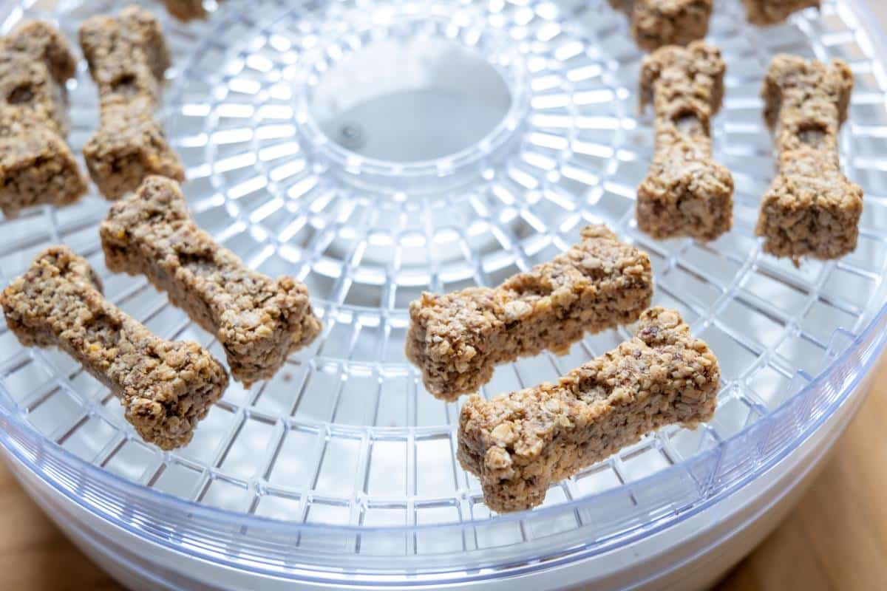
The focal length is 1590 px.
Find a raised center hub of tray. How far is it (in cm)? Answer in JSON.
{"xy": [413, 100], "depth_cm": 59.0}
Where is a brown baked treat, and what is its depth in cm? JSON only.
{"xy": [587, 412], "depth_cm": 44.6}
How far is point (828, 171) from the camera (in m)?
0.489
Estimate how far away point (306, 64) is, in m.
0.545
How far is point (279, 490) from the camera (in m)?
0.464
